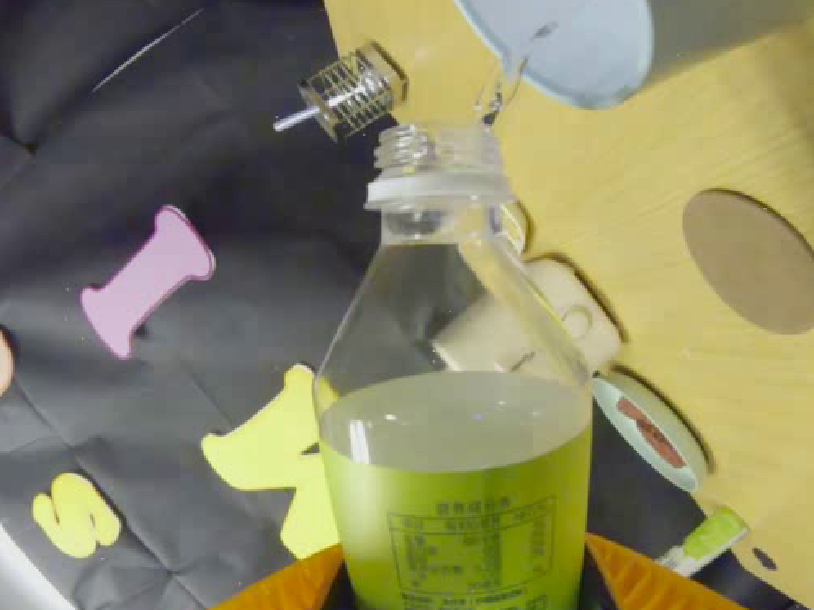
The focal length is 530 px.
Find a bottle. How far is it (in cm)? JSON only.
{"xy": [451, 411], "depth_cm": 9.8}
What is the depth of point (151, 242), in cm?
79.2
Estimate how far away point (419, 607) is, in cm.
10.0
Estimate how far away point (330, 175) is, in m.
0.78
